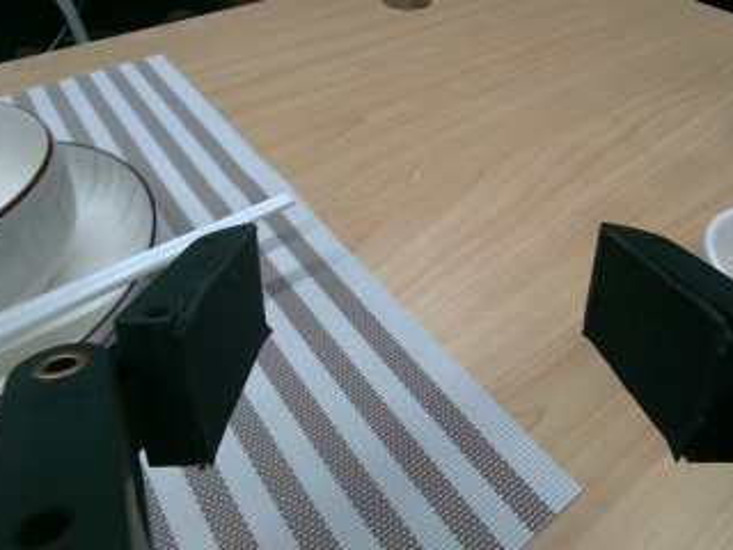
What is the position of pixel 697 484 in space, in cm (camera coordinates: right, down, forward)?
(12.7, 8.0, 18.1)

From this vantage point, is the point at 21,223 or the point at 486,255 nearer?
the point at 21,223

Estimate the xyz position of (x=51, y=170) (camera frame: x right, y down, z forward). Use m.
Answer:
(-0.125, -0.042, 0.205)

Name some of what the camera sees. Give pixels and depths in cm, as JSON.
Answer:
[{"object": "mat", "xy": [369, 448], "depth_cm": 19.6}]

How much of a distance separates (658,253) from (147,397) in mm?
91

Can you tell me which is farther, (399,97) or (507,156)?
(399,97)

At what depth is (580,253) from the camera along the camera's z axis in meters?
0.26

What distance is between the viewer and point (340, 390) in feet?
0.70

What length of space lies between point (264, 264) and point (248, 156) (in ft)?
0.33

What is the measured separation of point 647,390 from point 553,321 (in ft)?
0.50

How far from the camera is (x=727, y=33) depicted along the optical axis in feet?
1.46

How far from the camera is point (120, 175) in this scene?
0.897 feet

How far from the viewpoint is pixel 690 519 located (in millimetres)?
173

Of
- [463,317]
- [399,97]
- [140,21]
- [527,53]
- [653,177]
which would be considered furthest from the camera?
[140,21]

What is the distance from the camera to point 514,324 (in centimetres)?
23.4

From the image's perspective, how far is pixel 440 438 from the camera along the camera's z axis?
198mm

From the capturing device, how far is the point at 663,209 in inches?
11.15

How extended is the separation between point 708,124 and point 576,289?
0.684 feet
